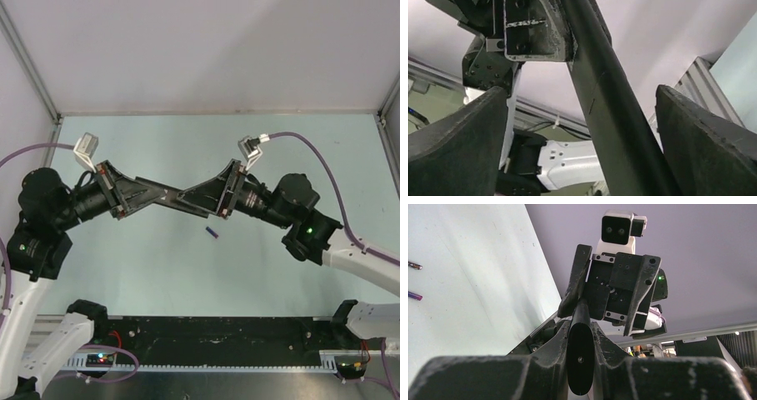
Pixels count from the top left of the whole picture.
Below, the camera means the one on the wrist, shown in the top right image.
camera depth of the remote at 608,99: 13 centimetres
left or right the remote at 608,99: right
